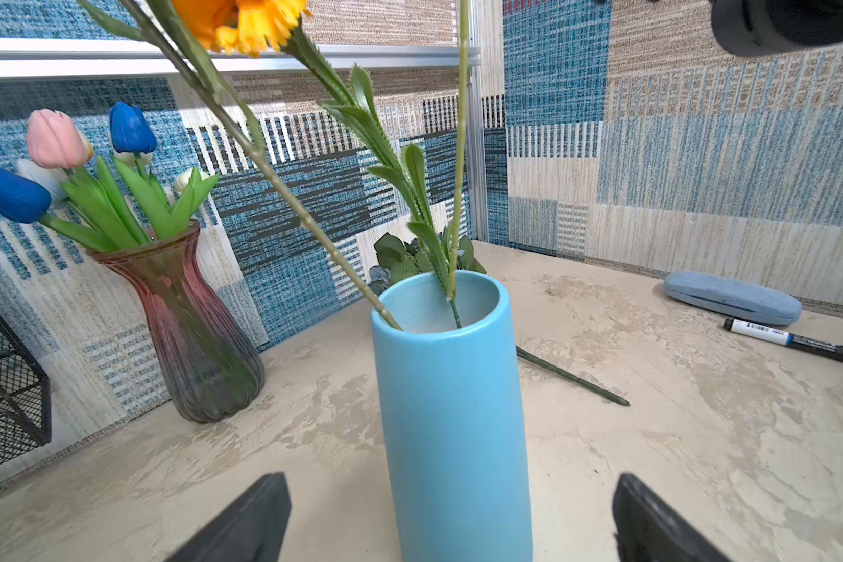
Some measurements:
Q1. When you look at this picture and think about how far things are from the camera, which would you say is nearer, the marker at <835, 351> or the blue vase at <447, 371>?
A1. The blue vase

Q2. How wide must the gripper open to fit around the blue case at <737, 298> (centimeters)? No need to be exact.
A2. 5 centimeters

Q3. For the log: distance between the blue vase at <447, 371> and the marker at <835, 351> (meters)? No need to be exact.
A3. 0.53 meters

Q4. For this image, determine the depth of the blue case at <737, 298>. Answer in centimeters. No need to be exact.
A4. 48 centimeters

